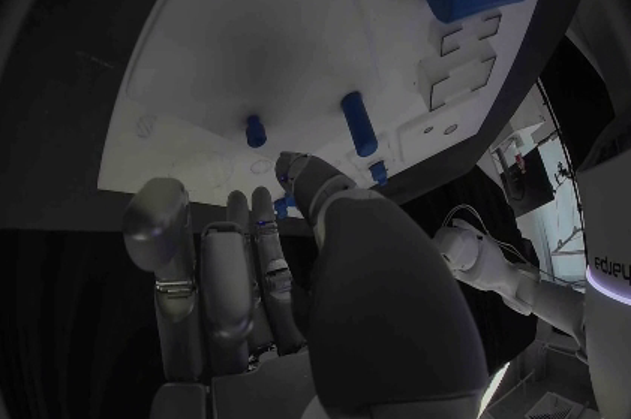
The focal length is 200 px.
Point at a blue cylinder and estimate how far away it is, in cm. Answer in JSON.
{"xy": [357, 120], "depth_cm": 12.8}
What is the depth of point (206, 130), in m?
0.127
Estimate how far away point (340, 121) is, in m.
0.159
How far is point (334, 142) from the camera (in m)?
0.208
